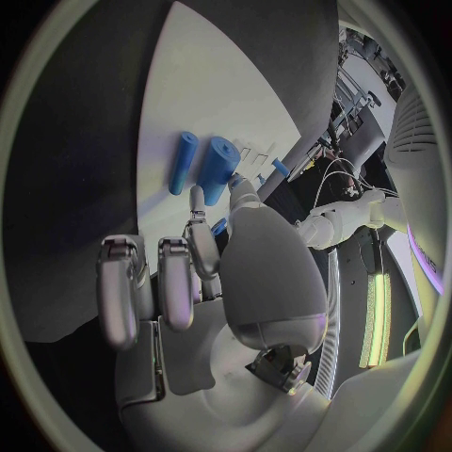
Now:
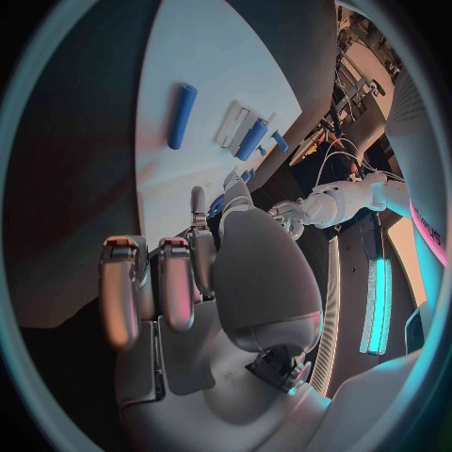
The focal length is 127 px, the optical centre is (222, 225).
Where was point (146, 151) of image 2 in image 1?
[147, 195]
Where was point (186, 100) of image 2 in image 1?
[188, 151]
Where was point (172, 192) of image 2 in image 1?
[173, 226]
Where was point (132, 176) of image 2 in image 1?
[134, 217]
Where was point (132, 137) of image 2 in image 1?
[133, 185]
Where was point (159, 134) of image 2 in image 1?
[160, 179]
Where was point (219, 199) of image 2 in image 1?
[220, 223]
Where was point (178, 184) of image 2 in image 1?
[179, 218]
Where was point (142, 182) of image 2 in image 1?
[144, 221]
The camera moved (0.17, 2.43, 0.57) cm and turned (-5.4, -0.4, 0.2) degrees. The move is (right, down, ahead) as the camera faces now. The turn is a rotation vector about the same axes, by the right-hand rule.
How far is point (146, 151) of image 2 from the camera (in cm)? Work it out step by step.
Match in image 1: (147, 195)
Lens distortion: too large to triangulate
Estimated depth ~ 10.2 cm
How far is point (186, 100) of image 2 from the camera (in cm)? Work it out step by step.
Match in image 1: (188, 151)
Lens distortion: too large to triangulate
Estimated depth ~ 7.7 cm
